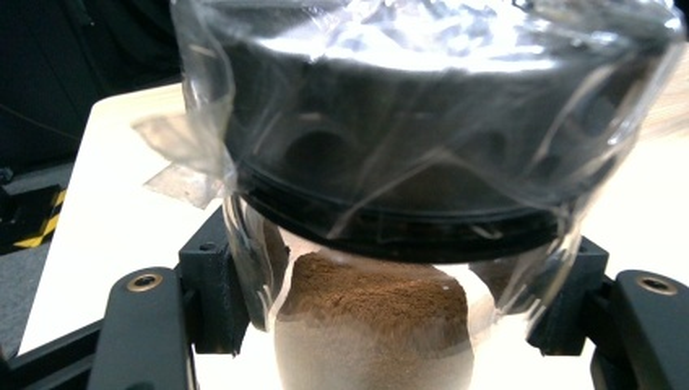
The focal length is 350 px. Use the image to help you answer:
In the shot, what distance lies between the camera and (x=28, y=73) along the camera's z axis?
47.19 inches

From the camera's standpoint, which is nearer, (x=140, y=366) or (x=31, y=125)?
(x=140, y=366)

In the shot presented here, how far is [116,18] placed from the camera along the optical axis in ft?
5.788

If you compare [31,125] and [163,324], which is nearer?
[163,324]

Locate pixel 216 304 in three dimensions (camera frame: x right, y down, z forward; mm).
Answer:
(-28, 24, 76)

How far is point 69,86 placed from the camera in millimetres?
1271

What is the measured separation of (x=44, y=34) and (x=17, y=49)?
9.5cm

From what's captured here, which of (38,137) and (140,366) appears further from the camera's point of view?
(38,137)

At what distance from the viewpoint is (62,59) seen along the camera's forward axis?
1224 millimetres

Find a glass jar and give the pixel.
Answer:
(374, 333)

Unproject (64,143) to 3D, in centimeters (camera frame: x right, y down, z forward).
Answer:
(-108.1, -19.9, 134.7)

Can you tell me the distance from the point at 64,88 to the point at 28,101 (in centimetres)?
11.9

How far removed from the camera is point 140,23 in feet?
5.971

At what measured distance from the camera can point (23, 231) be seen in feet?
3.493

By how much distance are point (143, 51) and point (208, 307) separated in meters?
2.257

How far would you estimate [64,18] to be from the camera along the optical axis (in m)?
1.172

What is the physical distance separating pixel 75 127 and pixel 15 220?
41.7 cm

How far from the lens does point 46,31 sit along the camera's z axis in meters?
1.170
